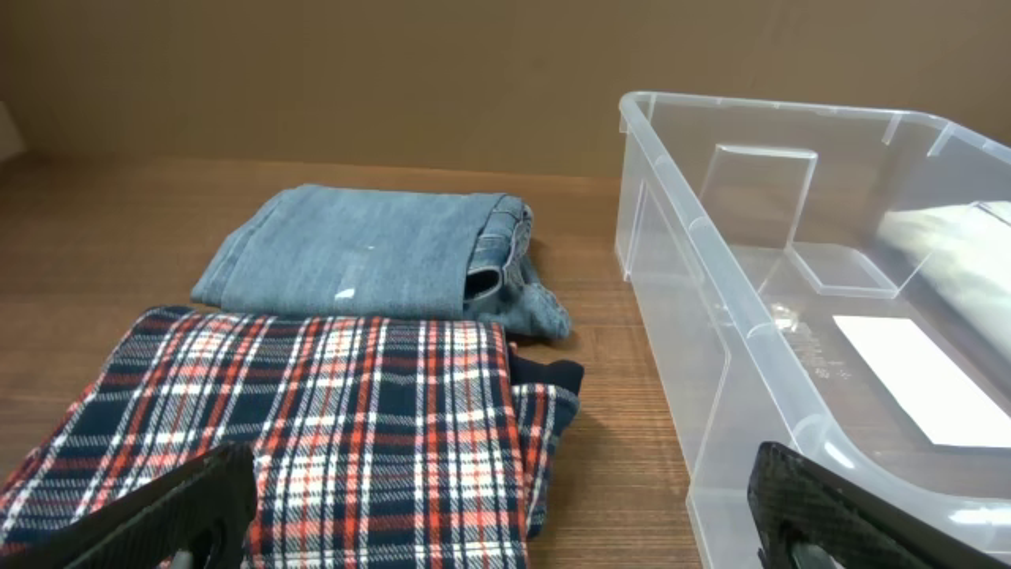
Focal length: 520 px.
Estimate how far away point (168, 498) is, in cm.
7.1
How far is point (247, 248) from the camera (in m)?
0.37
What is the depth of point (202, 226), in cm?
47.7
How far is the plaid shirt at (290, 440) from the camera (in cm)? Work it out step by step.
True span ≈ 23.6 cm
Opposite edges: (57, 428), (550, 454)
Span in pixels = √((550 - 57)² + (454 - 428)²) = 494 px
Depth = focal length × true span / span in pixels = 520 × 23.6 / 494 = 24.8 cm
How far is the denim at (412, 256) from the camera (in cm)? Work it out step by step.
True span ≈ 22.9 cm
Opposite edges: (224, 241), (533, 266)
Span in pixels = √((533 - 224)² + (266 - 241)²) = 310 px
Depth = focal length × true span / span in pixels = 520 × 22.9 / 310 = 38.4 cm
